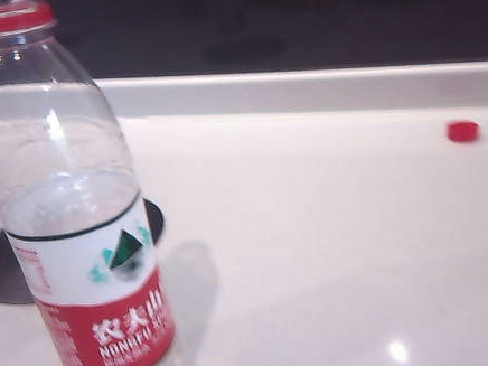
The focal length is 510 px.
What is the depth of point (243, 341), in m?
0.331
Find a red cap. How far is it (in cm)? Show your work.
Position in the image: (465, 131)
Endpoints: (446, 132), (480, 132)
Size in the image = 480 - 446 = 34 px
Real size ≈ 3.6 cm
Distance from the camera = focal length * real size / size in the image = 510 * 3.6 / 34 = 54.0 cm
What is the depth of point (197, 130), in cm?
68.6
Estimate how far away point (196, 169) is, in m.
0.576
